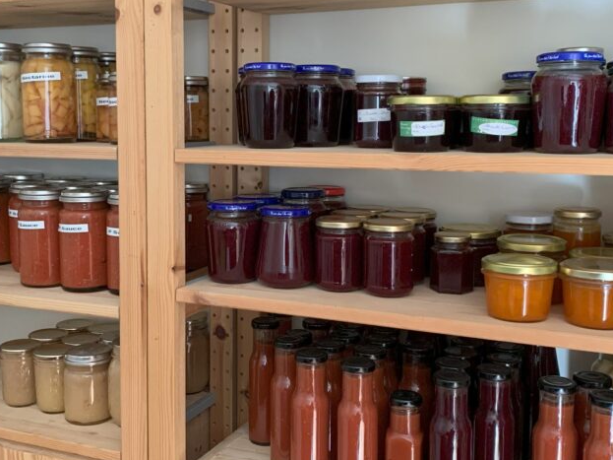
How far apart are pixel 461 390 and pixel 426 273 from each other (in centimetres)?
32

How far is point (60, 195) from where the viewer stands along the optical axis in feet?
5.46

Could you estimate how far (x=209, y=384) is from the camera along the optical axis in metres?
1.87

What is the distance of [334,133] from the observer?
1.52 m

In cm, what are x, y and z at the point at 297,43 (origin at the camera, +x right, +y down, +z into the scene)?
(-2, -43, 176)

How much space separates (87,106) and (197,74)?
0.90ft

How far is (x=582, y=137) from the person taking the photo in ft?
4.08

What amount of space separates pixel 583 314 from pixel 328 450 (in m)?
0.51

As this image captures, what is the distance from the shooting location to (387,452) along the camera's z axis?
1348mm

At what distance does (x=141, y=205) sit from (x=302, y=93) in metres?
0.38

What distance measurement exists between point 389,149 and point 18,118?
0.86 m

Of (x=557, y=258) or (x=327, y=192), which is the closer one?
(x=557, y=258)

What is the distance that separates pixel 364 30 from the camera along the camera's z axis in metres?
1.70

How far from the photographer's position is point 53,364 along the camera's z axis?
5.70 ft

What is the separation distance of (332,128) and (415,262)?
31 centimetres

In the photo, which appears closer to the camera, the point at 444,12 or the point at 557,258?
the point at 557,258

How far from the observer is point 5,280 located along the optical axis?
1.76m

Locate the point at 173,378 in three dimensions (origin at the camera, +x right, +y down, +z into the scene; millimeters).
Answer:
(-262, 292, 1513)

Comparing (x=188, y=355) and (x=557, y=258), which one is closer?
(x=557, y=258)

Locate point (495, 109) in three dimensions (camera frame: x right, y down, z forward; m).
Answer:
(0.31, -0.20, 1.28)

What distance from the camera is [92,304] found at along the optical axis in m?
1.57
